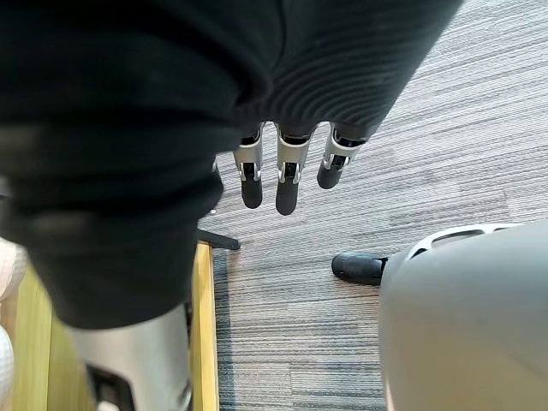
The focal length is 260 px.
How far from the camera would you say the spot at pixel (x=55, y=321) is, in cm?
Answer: 25.7
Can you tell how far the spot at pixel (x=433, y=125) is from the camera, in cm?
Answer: 51.8
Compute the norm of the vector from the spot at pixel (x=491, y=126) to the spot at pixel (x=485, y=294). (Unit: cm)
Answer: 53.2
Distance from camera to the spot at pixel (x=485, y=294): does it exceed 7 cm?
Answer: yes
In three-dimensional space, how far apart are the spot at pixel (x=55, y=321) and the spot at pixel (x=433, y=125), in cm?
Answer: 67.1
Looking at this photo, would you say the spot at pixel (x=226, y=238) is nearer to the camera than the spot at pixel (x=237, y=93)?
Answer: no
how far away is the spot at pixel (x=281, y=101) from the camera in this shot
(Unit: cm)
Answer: 6.4
